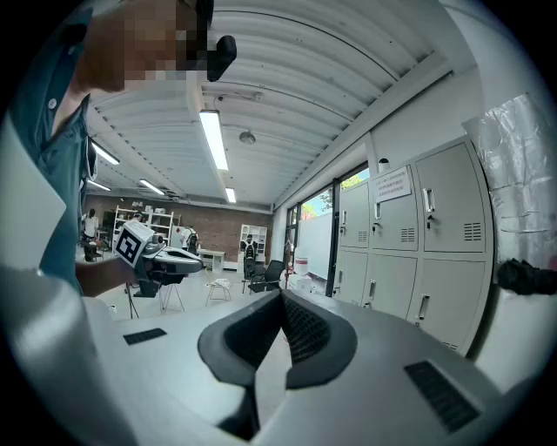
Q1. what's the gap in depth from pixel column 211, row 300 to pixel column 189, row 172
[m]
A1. approximately 0.68 meters

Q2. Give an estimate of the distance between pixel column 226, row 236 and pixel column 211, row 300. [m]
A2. approximately 2.87 meters

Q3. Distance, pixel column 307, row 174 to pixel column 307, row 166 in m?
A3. approximately 0.17 meters

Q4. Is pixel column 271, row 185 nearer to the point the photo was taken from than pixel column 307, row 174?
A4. no

